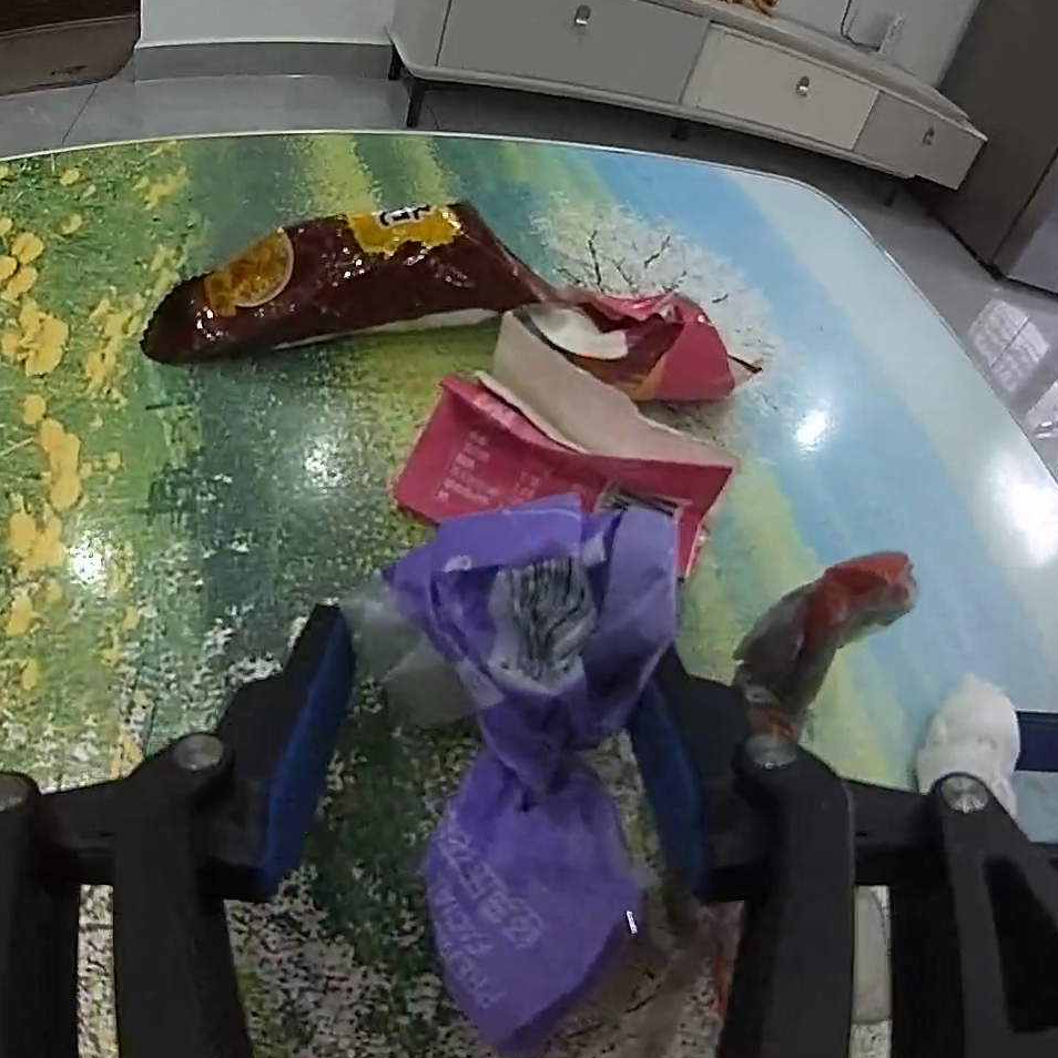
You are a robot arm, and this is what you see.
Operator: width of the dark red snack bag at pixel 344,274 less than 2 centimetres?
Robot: No
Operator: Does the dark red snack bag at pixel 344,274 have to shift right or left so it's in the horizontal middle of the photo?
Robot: Right
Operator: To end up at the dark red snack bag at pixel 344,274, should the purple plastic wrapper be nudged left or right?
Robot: Left
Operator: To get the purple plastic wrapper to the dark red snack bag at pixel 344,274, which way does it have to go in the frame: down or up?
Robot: Up
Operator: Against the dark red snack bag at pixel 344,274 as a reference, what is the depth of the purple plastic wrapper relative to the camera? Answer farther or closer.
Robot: Closer
